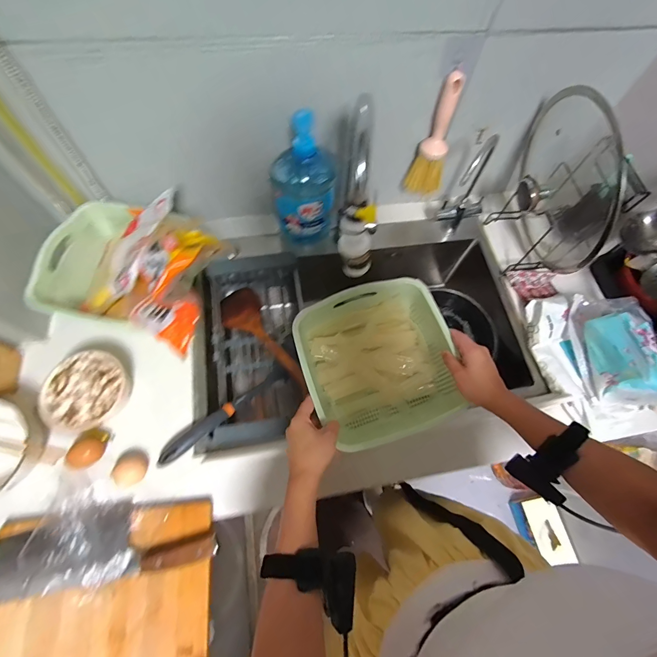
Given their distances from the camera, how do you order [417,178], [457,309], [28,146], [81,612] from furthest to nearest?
[457,309] > [417,178] > [28,146] > [81,612]

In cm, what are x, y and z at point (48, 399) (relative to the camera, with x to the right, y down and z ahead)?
(-43.2, 11.1, 53.0)

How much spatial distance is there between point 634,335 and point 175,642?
0.86 metres

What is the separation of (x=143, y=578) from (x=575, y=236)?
3.227 feet

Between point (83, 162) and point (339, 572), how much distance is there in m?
0.73

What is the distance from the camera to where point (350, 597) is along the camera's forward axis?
0.37m

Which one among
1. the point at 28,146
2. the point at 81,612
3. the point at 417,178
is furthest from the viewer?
the point at 417,178

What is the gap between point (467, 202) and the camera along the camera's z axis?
2.410 feet

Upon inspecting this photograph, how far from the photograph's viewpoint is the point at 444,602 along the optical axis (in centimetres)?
35.1

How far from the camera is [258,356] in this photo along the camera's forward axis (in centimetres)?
74.4

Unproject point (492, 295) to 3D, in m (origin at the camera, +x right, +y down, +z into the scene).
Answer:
(0.371, -0.074, 0.765)

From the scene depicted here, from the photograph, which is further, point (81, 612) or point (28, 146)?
point (28, 146)

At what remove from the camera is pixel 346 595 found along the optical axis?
14.41 inches

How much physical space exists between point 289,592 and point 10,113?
720mm

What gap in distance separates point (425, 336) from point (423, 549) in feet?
1.06

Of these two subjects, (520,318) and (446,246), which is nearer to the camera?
(520,318)

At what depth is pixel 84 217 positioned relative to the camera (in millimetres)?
634

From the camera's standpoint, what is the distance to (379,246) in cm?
90.8

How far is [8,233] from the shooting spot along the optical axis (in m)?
0.57

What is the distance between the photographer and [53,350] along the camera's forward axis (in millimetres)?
647

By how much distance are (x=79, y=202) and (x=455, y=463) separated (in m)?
0.85

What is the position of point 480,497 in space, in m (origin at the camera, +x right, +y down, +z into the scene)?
(0.590, 0.656, 1.294)

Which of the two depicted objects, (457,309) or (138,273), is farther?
(457,309)
